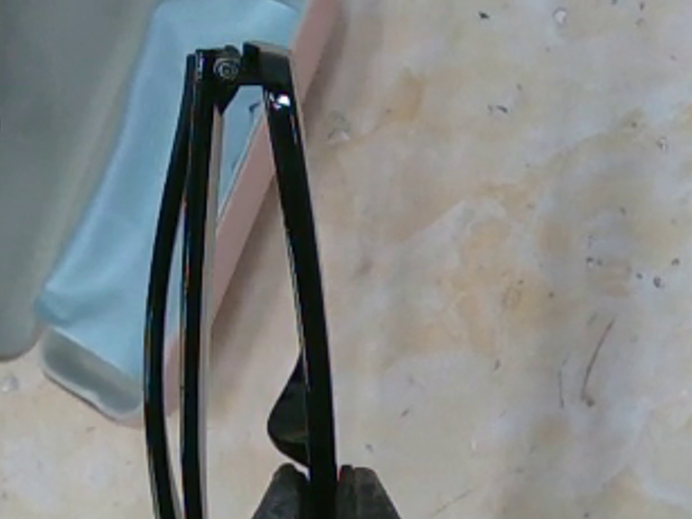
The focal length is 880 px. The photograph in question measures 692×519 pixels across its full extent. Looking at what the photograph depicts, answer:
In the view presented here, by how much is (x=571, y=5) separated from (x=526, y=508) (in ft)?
0.530

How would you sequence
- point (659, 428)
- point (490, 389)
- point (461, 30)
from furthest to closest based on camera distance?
point (461, 30) → point (490, 389) → point (659, 428)

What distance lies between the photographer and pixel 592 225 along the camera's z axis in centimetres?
27.4

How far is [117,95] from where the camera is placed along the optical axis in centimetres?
31.9

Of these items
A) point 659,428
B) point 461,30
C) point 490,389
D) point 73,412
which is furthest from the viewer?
point 73,412

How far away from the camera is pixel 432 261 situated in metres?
0.294

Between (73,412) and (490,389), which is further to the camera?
(73,412)

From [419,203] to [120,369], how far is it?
0.393 ft

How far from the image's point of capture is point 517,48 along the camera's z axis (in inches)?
11.74

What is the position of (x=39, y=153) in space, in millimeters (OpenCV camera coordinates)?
(-104, -35, 305)

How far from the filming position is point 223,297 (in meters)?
0.325

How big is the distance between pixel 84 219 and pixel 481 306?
0.144 m

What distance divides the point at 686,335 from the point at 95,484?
0.721 feet

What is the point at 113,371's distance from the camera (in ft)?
1.025

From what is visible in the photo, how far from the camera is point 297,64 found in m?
0.304

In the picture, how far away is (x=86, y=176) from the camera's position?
0.320m

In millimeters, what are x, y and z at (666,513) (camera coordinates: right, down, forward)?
(92, 73, 246)

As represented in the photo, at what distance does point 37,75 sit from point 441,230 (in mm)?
141

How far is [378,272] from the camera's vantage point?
301mm

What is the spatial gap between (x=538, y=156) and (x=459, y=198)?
29 mm

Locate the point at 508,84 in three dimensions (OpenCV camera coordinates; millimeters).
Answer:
(54, -57, 297)

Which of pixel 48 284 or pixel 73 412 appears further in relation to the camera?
pixel 73 412
